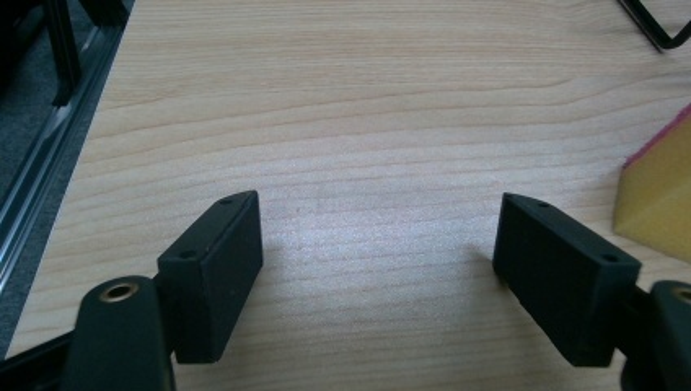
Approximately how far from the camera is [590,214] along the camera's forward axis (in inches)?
4.47

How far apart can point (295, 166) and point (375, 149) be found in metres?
0.03

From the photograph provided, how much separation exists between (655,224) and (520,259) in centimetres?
5.1

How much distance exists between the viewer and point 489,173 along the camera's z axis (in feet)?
0.40

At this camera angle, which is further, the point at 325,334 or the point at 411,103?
the point at 411,103

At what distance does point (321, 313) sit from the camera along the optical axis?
9.8 centimetres

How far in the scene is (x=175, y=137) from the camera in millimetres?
127

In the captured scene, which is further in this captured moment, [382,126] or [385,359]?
[382,126]

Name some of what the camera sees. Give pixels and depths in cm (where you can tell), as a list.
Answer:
- sponge (657, 202): 9.5 cm
- wire rack (652, 26)

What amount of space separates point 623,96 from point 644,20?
0.162 ft

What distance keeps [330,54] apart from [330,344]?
11.4 cm

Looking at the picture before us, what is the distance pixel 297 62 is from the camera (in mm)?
147

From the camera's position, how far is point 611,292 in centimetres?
6.3

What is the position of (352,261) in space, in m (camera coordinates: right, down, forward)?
(0.002, 0.020, 0.105)

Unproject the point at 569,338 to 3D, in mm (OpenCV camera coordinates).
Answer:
(44, 28, 69)

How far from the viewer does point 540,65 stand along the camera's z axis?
147 millimetres

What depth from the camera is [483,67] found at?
147mm

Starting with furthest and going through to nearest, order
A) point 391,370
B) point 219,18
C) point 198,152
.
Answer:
point 219,18, point 198,152, point 391,370
